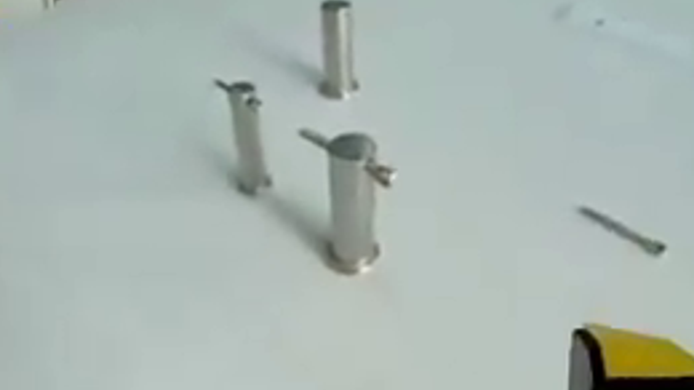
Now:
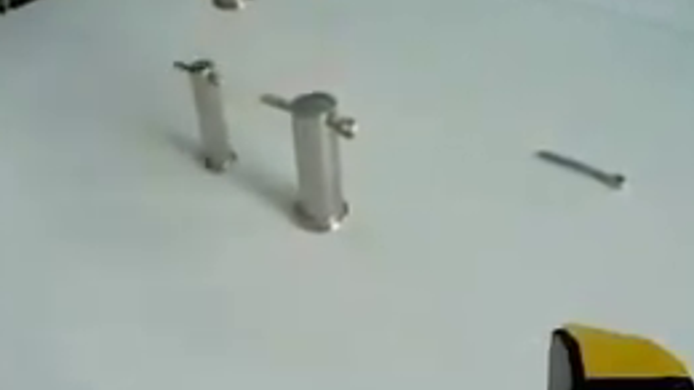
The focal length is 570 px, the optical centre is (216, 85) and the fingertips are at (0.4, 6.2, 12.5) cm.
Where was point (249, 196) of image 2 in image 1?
[281, 227]
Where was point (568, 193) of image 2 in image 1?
[605, 255]
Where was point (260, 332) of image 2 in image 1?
[274, 376]
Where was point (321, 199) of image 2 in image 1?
[353, 241]
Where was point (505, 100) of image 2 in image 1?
[551, 147]
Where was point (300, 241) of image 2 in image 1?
[328, 282]
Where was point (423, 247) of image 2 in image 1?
[450, 301]
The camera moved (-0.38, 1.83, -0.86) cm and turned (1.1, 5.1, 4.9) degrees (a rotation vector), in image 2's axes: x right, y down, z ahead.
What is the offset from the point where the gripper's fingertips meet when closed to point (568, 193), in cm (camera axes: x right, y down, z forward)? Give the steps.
In image 1: (605, 255)
Lens distortion: too large to triangulate
Depth by eye ≈ 24.0 cm
Right of the camera ≈ 17.4 cm
Down from the camera ≈ 5.3 cm
Offset = (right, down, depth) - fingertips = (17.4, 5.3, 24.0) - (0.4, 6.2, 12.5) = (17.0, -0.9, 11.5) cm
Would the fingertips close on that exact spot? no
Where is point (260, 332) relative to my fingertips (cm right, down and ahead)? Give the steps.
In image 1: (274, 376)
Lens distortion: too large to triangulate
Depth by eye ≈ 21.2 cm
Right of the camera ≈ 1.8 cm
Down from the camera ≈ 9.8 cm
Offset = (right, down, depth) - fingertips = (1.8, 9.8, 21.2) - (0.4, 6.2, 12.5) = (1.4, 3.6, 8.7) cm
Would the fingertips close on that exact spot? no
